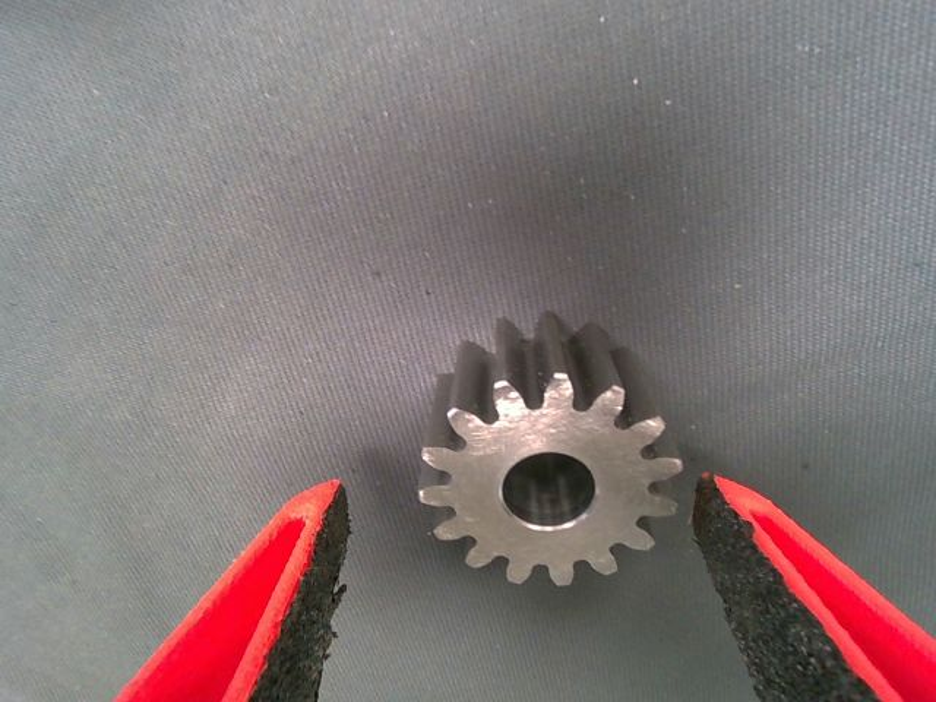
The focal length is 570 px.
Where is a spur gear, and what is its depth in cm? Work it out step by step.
Pixel: (537, 476)
Opposite edges: (462, 344), (609, 572)
Apparent size = √((609 - 462)² + (572 - 344)²) = 271 px
Physical size ≈ 4.7 cm
Depth = focal length × physical size / apparent size = 570 × 4.7 / 271 = 9.9 cm
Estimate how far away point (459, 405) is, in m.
0.09
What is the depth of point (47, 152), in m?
0.09
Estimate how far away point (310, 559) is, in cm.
7.9
